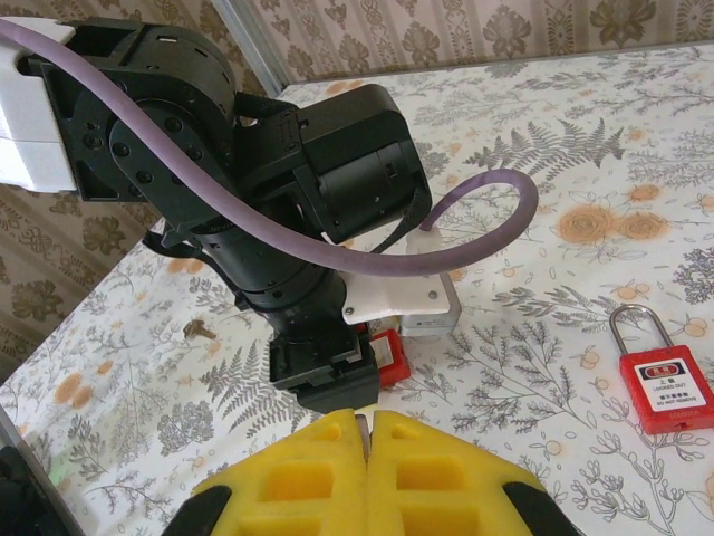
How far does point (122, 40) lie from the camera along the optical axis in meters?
0.186

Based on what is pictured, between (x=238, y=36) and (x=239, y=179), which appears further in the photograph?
(x=238, y=36)

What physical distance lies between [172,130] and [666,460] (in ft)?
1.022

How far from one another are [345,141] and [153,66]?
0.085m

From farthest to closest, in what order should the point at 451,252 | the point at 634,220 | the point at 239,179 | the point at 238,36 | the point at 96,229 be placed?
1. the point at 238,36
2. the point at 96,229
3. the point at 634,220
4. the point at 239,179
5. the point at 451,252

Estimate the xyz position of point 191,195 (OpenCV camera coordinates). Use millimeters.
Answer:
(-72, -31, 185)

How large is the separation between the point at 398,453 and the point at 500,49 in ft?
2.235

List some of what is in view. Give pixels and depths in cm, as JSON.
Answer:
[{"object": "held padlock", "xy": [389, 357], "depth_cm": 34.7}]

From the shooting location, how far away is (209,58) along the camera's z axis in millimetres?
198

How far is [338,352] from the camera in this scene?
0.273m

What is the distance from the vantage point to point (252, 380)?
417 mm

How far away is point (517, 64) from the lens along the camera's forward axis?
1.900 ft

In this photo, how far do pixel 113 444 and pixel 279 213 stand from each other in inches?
14.37

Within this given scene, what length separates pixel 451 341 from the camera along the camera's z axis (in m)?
0.357

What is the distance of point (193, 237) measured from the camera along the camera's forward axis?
0.217 meters

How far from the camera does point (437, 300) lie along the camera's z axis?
28.3cm

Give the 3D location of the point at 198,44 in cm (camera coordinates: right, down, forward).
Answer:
(-7.6, -10.5, 20.3)

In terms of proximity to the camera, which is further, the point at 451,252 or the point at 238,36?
the point at 238,36
